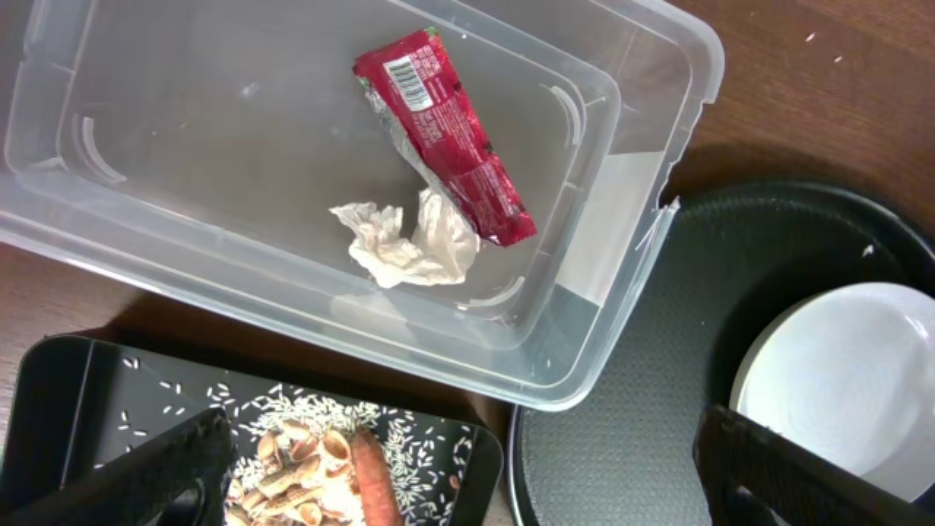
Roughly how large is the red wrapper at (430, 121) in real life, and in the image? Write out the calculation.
Actual span: about 12.8 cm
Opposite edges: (391, 44), (492, 241)
Span in pixels = sqrt((492 - 391)^2 + (241 - 44)^2) = 221 px
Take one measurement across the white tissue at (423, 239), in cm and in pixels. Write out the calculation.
Actual span: about 7.4 cm
Opposite edges: (349, 254), (472, 230)
Span in pixels = sqrt((472 - 349)^2 + (254 - 230)^2) = 125 px
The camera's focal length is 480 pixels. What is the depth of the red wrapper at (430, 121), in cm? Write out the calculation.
Distance from the camera = focal length * actual span / span in pixels = 480 * 12.8 / 221 = 27.8 cm
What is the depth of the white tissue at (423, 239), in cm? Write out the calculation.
Distance from the camera = focal length * actual span / span in pixels = 480 * 7.4 / 125 = 28.4 cm
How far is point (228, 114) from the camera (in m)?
0.279
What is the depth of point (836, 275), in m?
0.345
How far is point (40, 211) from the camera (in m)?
0.237
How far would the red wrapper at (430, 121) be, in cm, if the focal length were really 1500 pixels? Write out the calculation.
Distance from the camera = focal length * actual span / span in pixels = 1500 * 12.8 / 221 = 86.9 cm
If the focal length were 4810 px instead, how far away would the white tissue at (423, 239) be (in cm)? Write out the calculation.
Distance from the camera = focal length * actual span / span in pixels = 4810 * 7.4 / 125 = 284.8 cm
